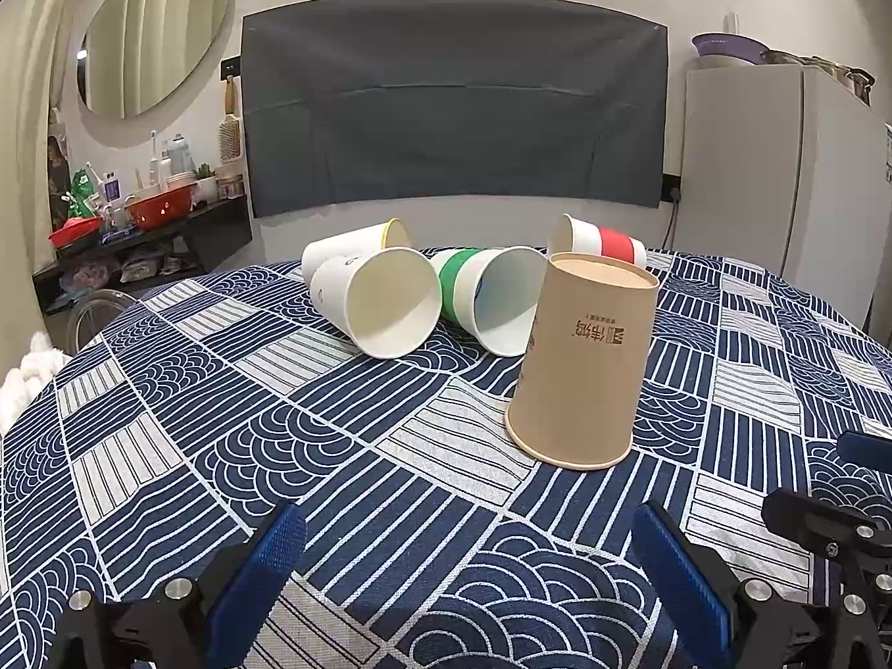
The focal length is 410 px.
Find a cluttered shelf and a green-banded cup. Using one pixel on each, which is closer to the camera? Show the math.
Cluttered shelf: at (139, 225), depth ~ 60.2 cm
Green-banded cup: at (491, 298), depth ~ 30.8 cm
Depths: 30.8 < 60.2
Closer: green-banded cup
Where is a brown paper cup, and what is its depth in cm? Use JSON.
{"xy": [583, 364], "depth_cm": 16.2}
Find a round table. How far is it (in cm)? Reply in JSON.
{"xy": [139, 462], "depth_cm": 17.4}
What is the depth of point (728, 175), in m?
0.774
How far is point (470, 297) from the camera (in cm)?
24.6
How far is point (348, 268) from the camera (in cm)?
24.3
